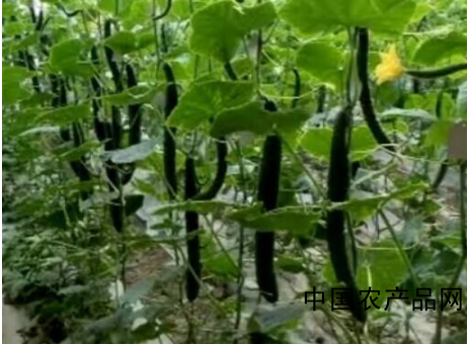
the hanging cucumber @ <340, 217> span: 0.3 m.
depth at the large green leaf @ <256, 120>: 2.2 m.
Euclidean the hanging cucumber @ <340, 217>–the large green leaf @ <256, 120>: 0.2 m.
